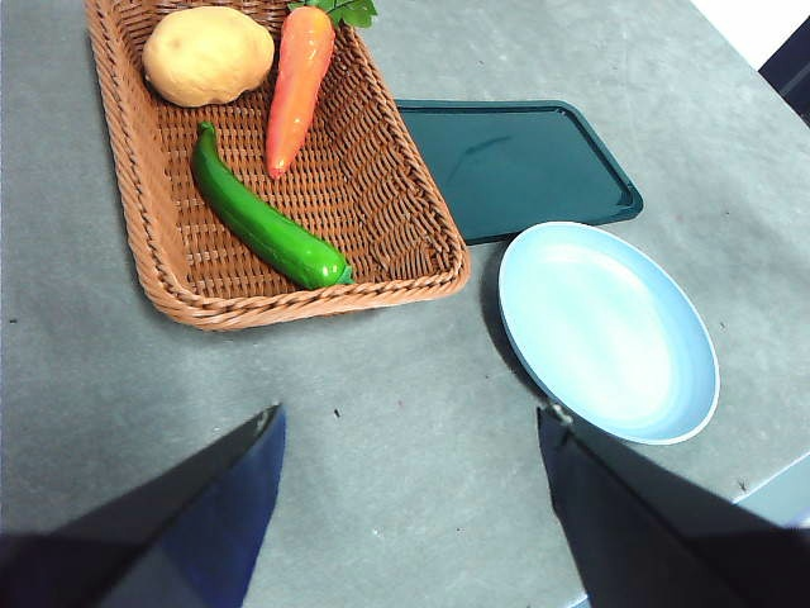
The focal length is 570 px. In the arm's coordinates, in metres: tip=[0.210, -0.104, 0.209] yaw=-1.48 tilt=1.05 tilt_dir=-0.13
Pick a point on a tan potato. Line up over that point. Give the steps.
Tan potato: pixel (208, 56)
Spot straight below the gripper: (274, 593)
Offset right in the image: about -0.098 m
Offset up in the image: about 0.308 m
Image right, in the arm's axes = (cos(yaw), sin(yaw)) = (cos(-1.48), sin(-1.48)) = (0.091, -0.996)
Image up, in the arm's axes = (-sin(yaw), cos(yaw)) = (0.996, 0.091)
Move = offset right * image right + offset up * image up = -0.098 * (0.091, -0.996) + 0.308 * (0.996, 0.091) = (0.298, 0.126) m
Goal = tip + move = (0.210, -0.104) + (0.298, 0.126) = (0.508, 0.022) m
Distance to move = sqrt(0.298^2 + 0.126^2) = 0.324 m
Already lined up (within 0.02 m)? 0.324 >= 0.02, so no
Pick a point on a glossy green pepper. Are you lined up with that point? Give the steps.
Glossy green pepper: pixel (263, 226)
Spot straight below the gripper: (274, 593)
Offset right in the image: about -0.041 m
Offset up in the image: about 0.191 m
Image right, in the arm's axes = (cos(yaw), sin(yaw)) = (cos(-1.48), sin(-1.48)) = (0.091, -0.996)
Image up, in the arm's axes = (-sin(yaw), cos(yaw)) = (0.996, 0.091)
Move = offset right * image right + offset up * image up = -0.041 * (0.091, -0.996) + 0.191 * (0.996, 0.091) = (0.187, 0.058) m
Goal = tip + move = (0.210, -0.104) + (0.187, 0.058) = (0.397, -0.046) m
Distance to move = sqrt(0.187^2 + 0.058^2) = 0.196 m
Lined up (within 0.02 m)? 0.196 >= 0.02, so no
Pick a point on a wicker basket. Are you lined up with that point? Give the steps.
Wicker basket: pixel (418, 266)
Spot straight below the gripper: (274, 593)
Offset right in the image: about 0.060 m
Offset up in the image: about 0.190 m
Image right, in the arm's axes = (cos(yaw), sin(yaw)) = (cos(-1.48), sin(-1.48)) = (0.091, -0.996)
Image up, in the arm's axes = (-sin(yaw), cos(yaw)) = (0.996, 0.091)
Move = offset right * image right + offset up * image up = 0.060 * (0.091, -0.996) + 0.190 * (0.996, 0.091) = (0.195, -0.042) m
Goal = tip + move = (0.210, -0.104) + (0.195, -0.042) = (0.405, -0.146) m
Distance to move = sqrt(0.195^2 + (-0.042)^2) = 0.199 m
Lined up (within 0.02 m)? 0.199 >= 0.02, so no
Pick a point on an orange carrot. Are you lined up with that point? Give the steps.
Orange carrot: pixel (300, 85)
Spot straight below the gripper: (274, 593)
Offset right in the image: about -0.036 m (as if seen from straight overhead; perspective puts the point's pixel right of the landing spot)
Offset up in the image: about 0.320 m
Image right, in the arm's axes = (cos(yaw), sin(yaw)) = (cos(-1.48), sin(-1.48)) = (0.091, -0.996)
Image up, in the arm's axes = (-sin(yaw), cos(yaw)) = (0.996, 0.091)
Move = offset right * image right + offset up * image up = -0.036 * (0.091, -0.996) + 0.320 * (0.996, 0.091) = (0.315, 0.065) m
Goal = tip + move = (0.210, -0.104) + (0.315, 0.065) = (0.525, -0.039) m
Distance to move = sqrt(0.315^2 + 0.065^2) = 0.322 m
Lined up (within 0.02 m)? 0.322 >= 0.02, so no
